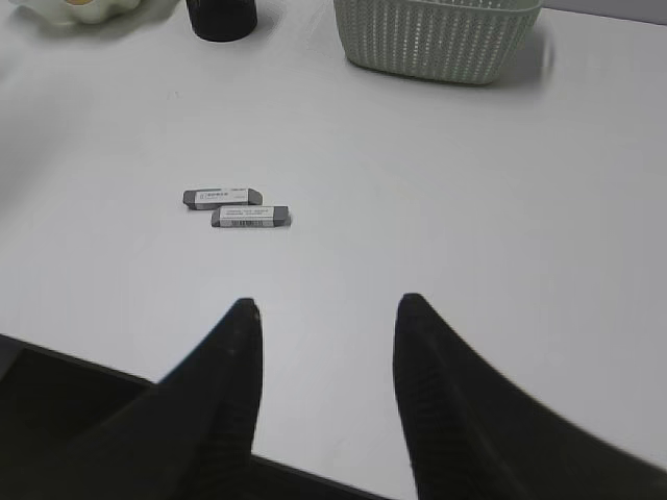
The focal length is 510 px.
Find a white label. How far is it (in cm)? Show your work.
Pixel: (225, 197)
Opposite edges: (195, 197), (247, 195)
Size in pixels = sqrt((247 - 195)^2 + (197 - 195)^2) = 52 px
True size ≈ 4.3 cm
Depth = focal length * true size / size in pixels = 510 * 4.3 / 52 = 42.2 cm
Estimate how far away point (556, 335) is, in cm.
36.0
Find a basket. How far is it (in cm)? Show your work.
Pixel: (450, 41)
Opposite edges: (342, 42), (521, 42)
Size in pixels = 521 - 342 = 179 px
True size ≈ 17.3 cm
Depth = focal length * true size / size in pixels = 510 * 17.3 / 179 = 49.3 cm
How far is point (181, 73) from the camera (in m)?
0.539
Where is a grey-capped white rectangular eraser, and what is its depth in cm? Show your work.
Pixel: (198, 198)
Opposite edges: (183, 199), (262, 199)
Size in pixels = 262 - 183 = 79 px
True size ≈ 6.4 cm
Depth = focal length * true size / size in pixels = 510 * 6.4 / 79 = 41.3 cm
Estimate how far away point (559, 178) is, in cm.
44.7
